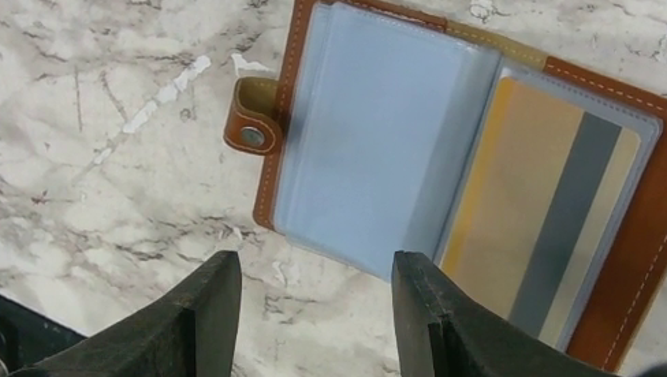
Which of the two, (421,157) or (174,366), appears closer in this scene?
(174,366)

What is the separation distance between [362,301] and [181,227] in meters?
0.096

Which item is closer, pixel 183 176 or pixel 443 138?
pixel 443 138

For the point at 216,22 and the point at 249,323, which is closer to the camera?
the point at 216,22

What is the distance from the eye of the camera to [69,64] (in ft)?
0.945

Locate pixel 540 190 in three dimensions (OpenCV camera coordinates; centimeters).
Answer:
(6.3, 0.1, 17.7)

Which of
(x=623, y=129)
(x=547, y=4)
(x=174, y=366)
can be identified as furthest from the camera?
(x=547, y=4)

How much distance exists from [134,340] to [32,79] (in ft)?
0.846

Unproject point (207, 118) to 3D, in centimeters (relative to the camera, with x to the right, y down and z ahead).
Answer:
(-5.5, -3.1, 26.2)

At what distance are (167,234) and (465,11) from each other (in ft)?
0.576

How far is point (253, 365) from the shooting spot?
0.291 metres

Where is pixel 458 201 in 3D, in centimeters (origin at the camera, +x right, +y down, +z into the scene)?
(4.5, 0.5, 21.0)

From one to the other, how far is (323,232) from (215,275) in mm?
118

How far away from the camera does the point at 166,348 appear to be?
87 millimetres

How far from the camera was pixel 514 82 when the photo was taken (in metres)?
0.185

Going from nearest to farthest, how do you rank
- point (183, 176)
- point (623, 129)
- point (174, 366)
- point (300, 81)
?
point (174, 366)
point (623, 129)
point (300, 81)
point (183, 176)

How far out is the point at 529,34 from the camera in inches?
7.76

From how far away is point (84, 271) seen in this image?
32.5cm

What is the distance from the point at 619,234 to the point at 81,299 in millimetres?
285

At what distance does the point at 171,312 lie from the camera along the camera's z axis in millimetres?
100

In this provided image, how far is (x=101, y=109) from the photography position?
11.29 inches

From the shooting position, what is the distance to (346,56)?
212 millimetres

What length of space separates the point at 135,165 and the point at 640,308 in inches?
8.85
